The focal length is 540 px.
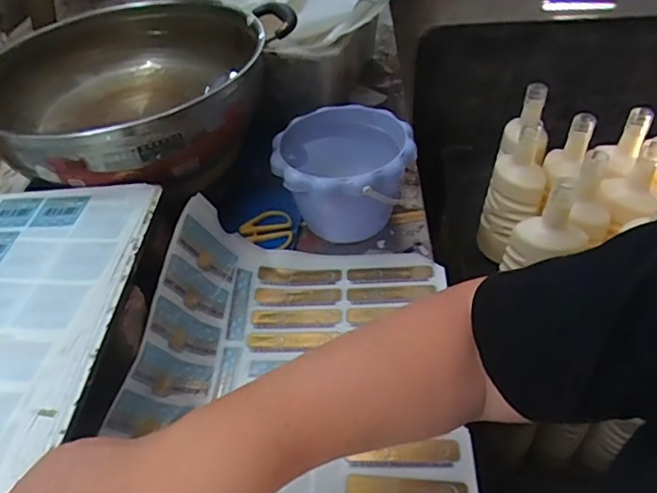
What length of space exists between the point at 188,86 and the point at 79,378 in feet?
1.467

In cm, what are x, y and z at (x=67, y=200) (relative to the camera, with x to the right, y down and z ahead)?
(-25.7, -4.5, 52.6)

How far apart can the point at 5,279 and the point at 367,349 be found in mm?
329

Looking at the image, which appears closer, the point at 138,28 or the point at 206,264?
the point at 206,264

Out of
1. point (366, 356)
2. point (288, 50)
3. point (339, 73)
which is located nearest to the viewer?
point (366, 356)

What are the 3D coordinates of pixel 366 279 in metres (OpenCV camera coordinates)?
(0.043, 0.036, 0.601)

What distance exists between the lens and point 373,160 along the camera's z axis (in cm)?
64.4

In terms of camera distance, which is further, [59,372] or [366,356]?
[59,372]

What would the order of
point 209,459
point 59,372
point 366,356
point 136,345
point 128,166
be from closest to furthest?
point 209,459 → point 366,356 → point 59,372 → point 136,345 → point 128,166

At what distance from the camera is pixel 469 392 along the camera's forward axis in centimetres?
34.5

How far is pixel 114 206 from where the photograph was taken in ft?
1.668

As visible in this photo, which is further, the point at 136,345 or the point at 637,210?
the point at 637,210

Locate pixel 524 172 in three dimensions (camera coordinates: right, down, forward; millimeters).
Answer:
(303, -115, 832)

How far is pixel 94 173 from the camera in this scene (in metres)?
0.522

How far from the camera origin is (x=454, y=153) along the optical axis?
1260 mm

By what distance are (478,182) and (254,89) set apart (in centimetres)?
61.7

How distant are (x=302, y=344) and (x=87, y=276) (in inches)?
8.37

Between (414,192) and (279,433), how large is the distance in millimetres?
467

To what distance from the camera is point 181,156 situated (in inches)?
21.23

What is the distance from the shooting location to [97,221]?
497mm

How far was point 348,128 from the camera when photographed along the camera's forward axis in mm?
670

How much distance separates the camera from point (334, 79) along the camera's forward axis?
782 millimetres

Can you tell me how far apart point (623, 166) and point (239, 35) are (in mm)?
648
